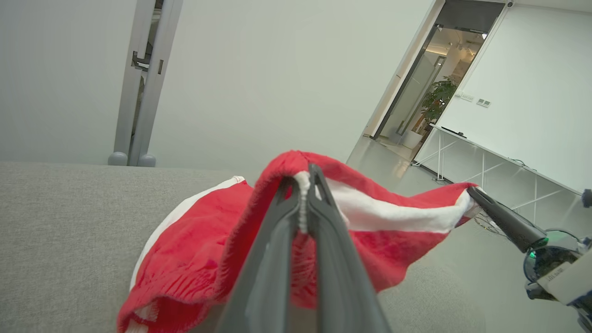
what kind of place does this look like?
an indoor office or lab
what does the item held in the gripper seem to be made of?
it looks like it's made of soft fabric.
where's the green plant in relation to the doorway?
the plant is seen through the doorway in the background.
For this photo, is pixel (60, 271) or pixel (472, 65) closer to the camera?
pixel (60, 271)
Pixel (414, 78) closer than pixel (170, 192)?
no
Which lies at a shorter distance from the camera: the potted plant at pixel (437, 100) or pixel (101, 319)?
pixel (101, 319)
Please tell me the depth of the spot at pixel (485, 157) as seen from the camera.
2.937 m
